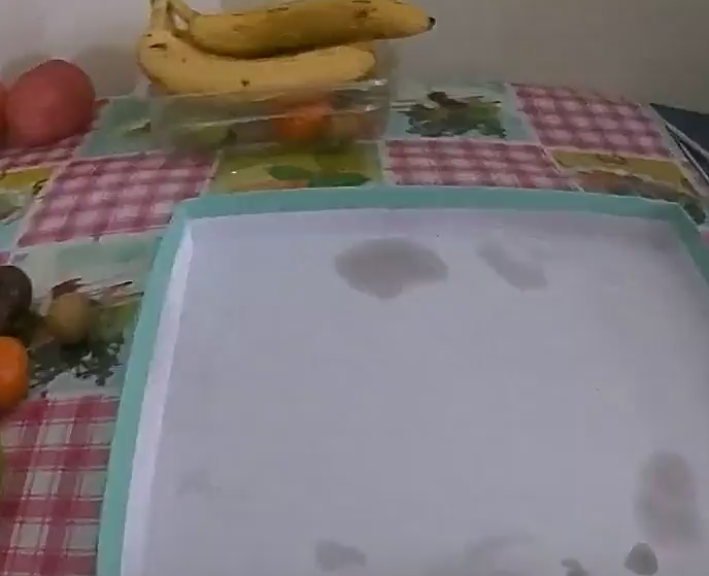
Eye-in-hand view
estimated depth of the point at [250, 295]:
318 mm
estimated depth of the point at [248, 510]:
228 mm
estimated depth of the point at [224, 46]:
437 mm
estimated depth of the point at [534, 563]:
210 mm
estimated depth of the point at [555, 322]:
306 mm
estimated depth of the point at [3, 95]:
486 mm
